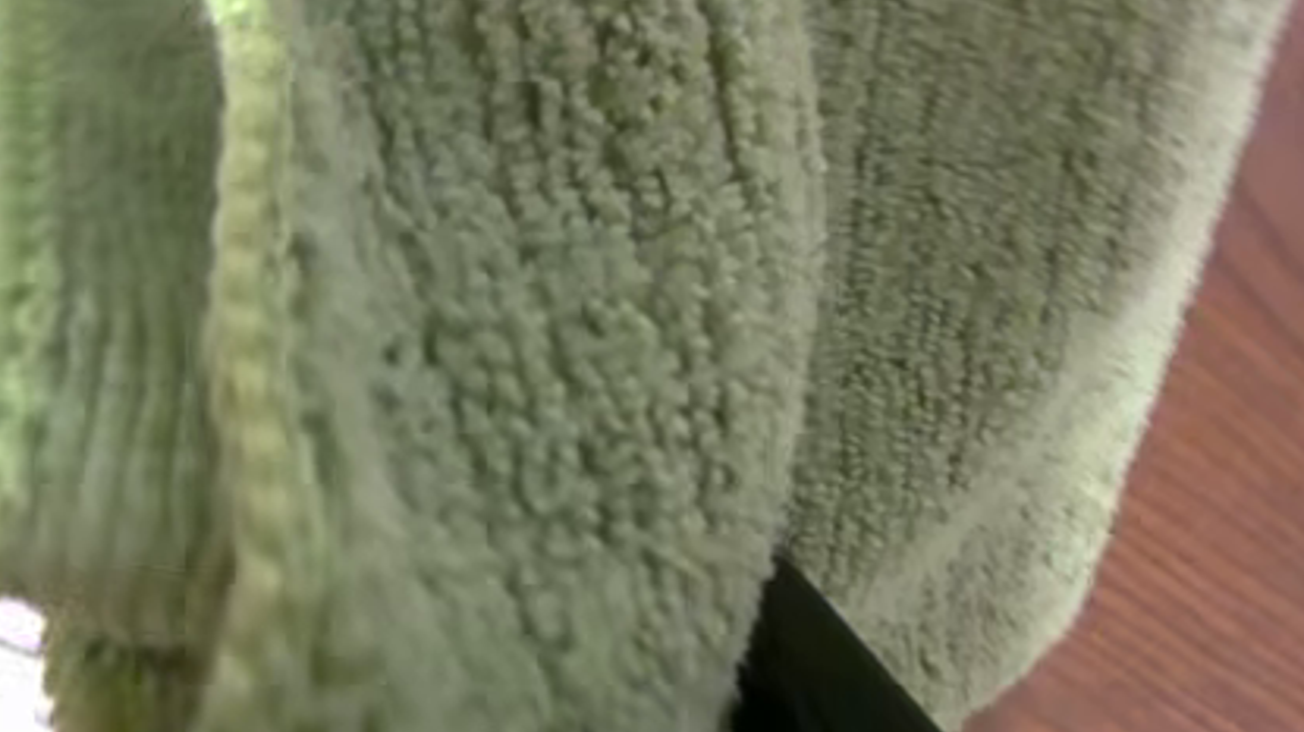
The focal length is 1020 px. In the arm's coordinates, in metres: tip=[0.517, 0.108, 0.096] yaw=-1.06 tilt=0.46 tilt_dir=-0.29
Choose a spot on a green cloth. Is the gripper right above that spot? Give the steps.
Green cloth: at (611, 51)
Going straight down, the gripper lands at: (583, 608)
Offset right in the picture ≈ -0.002 m
Offset up in the picture ≈ 0.050 m
Picture right, in the arm's axes = (cos(yaw), sin(yaw)) = (cos(-1.06), sin(-1.06)) = (0.489, -0.872)
Picture up, in the arm's axes = (-sin(yaw), cos(yaw)) = (0.872, 0.489)
Move = offset right × picture right + offset up × picture up = -0.002 × (0.489, -0.872) + 0.050 × (0.872, 0.489) = (0.043, 0.026) m
Target = tip + move = (0.517, 0.108) + (0.043, 0.026) = (0.560, 0.134) m
Length of the move = √(0.043² + 0.026²) = 0.050 m
Lined up (within 0.02 m)? 0.050 ≥ 0.02, so no
